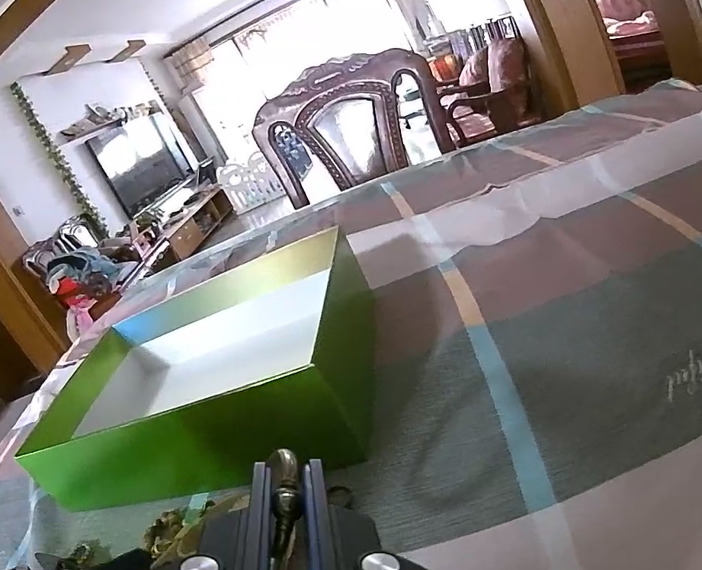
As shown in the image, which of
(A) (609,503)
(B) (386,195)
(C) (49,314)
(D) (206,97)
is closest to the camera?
(A) (609,503)

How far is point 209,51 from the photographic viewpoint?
214.14 inches

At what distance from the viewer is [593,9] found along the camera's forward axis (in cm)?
168.4

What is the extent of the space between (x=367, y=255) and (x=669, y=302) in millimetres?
318

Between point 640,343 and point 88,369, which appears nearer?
point 640,343

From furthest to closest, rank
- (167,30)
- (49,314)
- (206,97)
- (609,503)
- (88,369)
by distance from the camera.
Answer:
(206,97) > (167,30) > (49,314) > (88,369) > (609,503)

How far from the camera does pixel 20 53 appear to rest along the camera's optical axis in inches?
110.91

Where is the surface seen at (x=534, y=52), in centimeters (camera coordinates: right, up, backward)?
(95.5, 120.6, -205.7)

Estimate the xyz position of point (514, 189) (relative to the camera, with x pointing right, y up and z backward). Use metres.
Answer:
(0.181, 0.109, -0.491)

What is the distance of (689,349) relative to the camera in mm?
221

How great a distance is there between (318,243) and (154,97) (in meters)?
5.905

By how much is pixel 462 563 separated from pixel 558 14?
2.284 metres

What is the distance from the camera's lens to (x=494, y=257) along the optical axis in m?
0.401

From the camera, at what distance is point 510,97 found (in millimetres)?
2390

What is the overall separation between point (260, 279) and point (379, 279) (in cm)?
11.3

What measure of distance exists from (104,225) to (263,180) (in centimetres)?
181.0

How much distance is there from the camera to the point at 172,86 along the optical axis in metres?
5.567

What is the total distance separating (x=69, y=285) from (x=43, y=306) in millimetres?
367

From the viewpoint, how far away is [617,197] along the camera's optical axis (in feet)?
1.331

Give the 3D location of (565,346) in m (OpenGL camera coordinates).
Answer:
(0.136, -0.034, -0.272)

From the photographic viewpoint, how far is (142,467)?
27.0 centimetres

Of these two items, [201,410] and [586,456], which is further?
[201,410]
